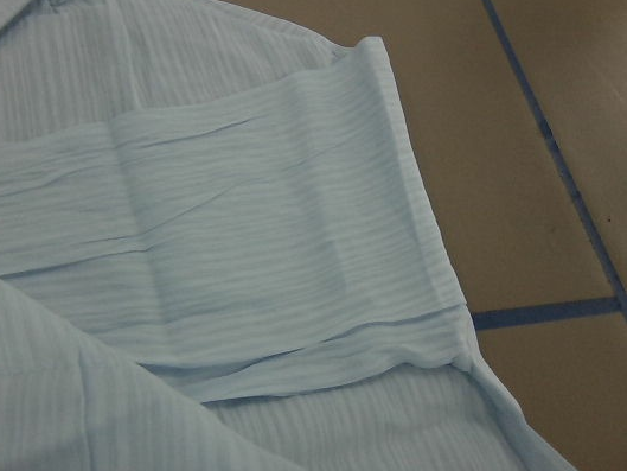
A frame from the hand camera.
[request] What's the distance to the raised sleeve cloth at (50, 424) from the camera position? I need it in centimetres. Just the number.
[reply] 17.4
[request] How far is pixel (191, 205) from me, looking through this camera? I need it in centimetres. Just the number.
[reply] 26.0
[request] Looking at this photo, is pixel (564, 176) or pixel (186, 62) farther from where the picture was taken?
[reply] pixel (564, 176)
[request] Straight-line distance, pixel (186, 62) to pixel (191, 205)? I need it in centimetres. Just the number.
[reply] 9.1
